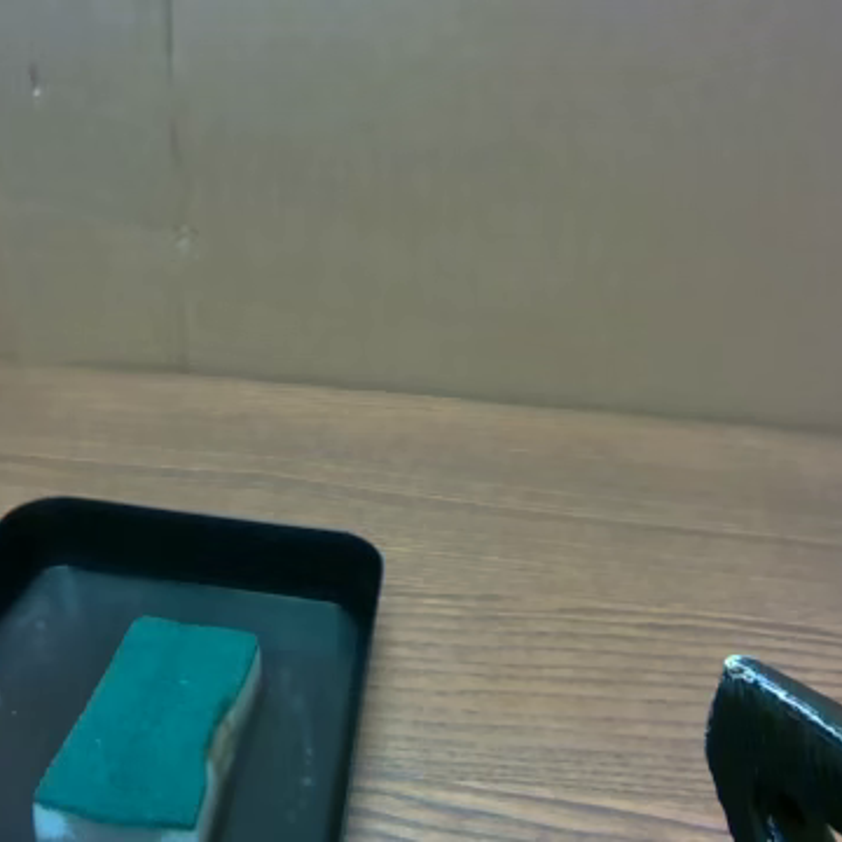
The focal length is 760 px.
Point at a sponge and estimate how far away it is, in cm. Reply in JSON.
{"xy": [139, 773], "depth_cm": 25.6}
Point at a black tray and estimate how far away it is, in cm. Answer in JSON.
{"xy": [80, 564], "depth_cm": 39.5}
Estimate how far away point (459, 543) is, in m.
0.446
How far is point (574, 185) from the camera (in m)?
0.552
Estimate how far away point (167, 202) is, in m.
0.582
